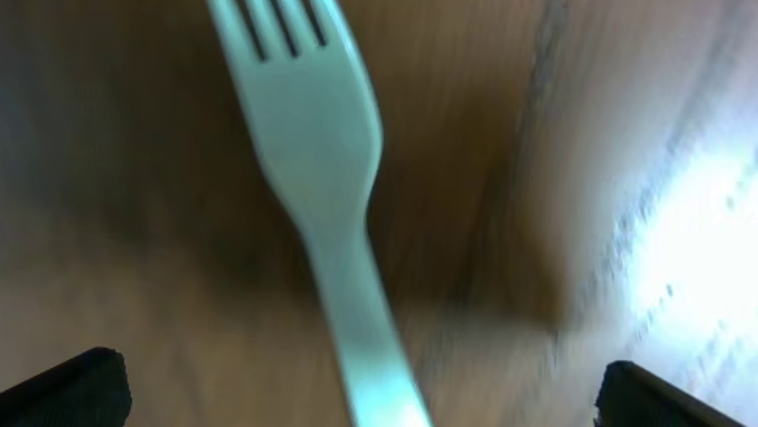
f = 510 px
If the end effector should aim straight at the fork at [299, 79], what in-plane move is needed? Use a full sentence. Depth aside, aligning with the fork at [299, 79] needs a move of 0.4 inches left and 2.1 inches up.
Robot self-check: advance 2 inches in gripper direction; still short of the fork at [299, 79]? no
